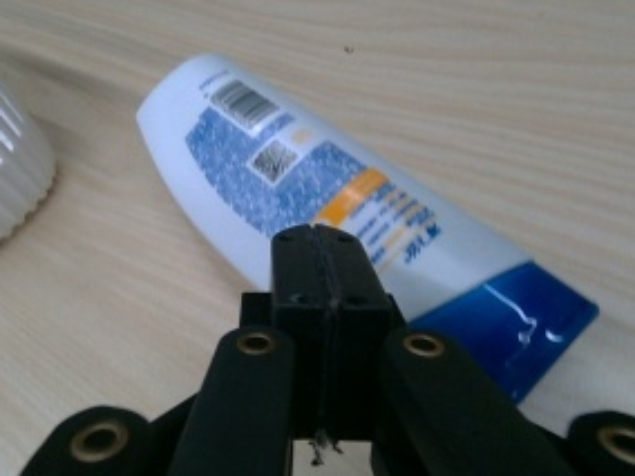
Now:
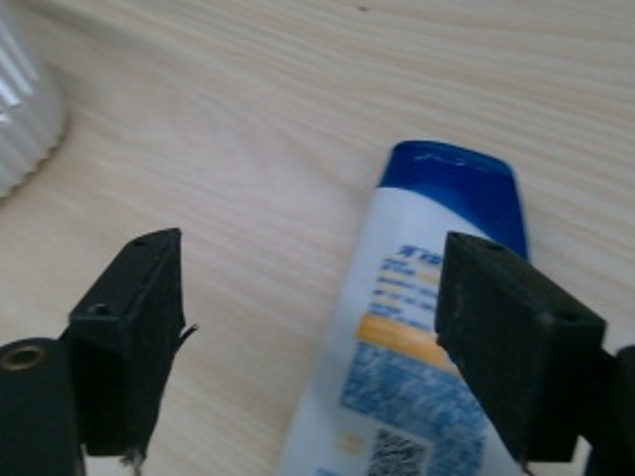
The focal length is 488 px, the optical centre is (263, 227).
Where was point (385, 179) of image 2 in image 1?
moved
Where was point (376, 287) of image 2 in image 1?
hidden
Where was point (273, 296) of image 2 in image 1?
hidden
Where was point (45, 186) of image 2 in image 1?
[32, 238]
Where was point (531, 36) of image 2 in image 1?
[522, 65]
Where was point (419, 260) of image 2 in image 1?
hidden
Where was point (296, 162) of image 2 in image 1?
hidden
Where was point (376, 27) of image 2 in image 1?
[361, 67]
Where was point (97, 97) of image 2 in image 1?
[88, 149]
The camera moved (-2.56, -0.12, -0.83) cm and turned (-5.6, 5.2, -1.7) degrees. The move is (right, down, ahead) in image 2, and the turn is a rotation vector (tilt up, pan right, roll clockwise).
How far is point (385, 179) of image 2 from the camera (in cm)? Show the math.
Same point in image 1: it moved, so can't triangulate
Depth ≈ 15.7 cm
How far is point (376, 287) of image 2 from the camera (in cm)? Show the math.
Same point in image 1: hidden, so can't triangulate
Depth ≈ 13.6 cm
